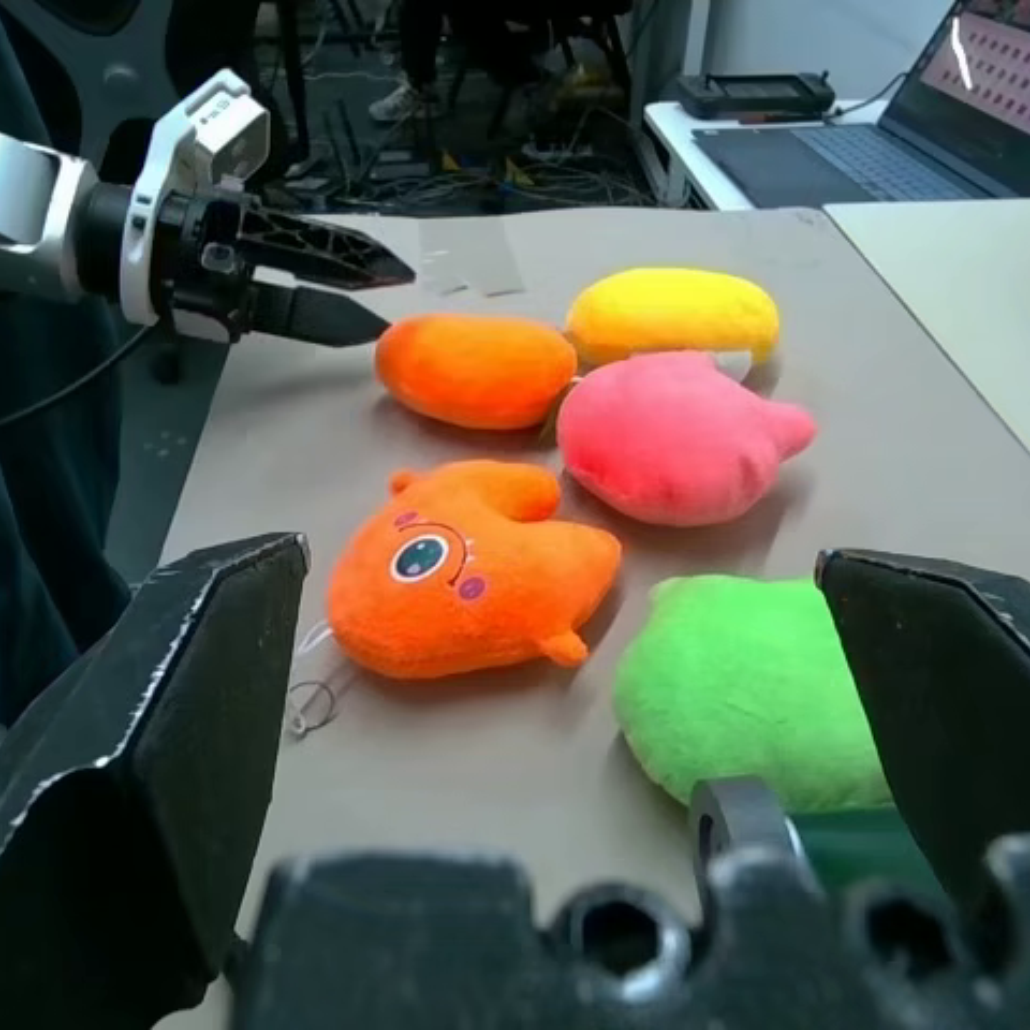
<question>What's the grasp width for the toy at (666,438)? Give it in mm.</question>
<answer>The toy at (666,438) has a width of 90 mm.</answer>
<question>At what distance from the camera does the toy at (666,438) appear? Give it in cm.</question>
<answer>Along the camera's viewing axis, the toy at (666,438) is 32.6 cm out.</answer>
